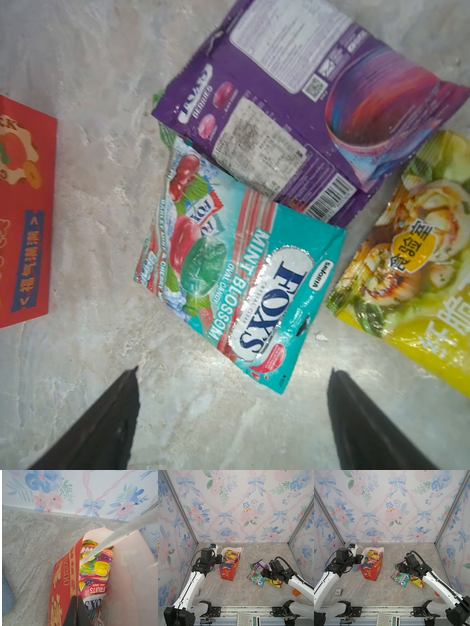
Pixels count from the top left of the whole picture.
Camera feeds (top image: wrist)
Q1. Aligning with the purple packet near (305, 114). Lateral correction? Vertical correction, in centimetres? Roughly is fine.
A1. right: 5, up: 8

Q2. In the approach direction, what's the distance between the fingertips and the purple packet near (305, 114), in centimetres? Roughly is fine. Number only.
A2. 12

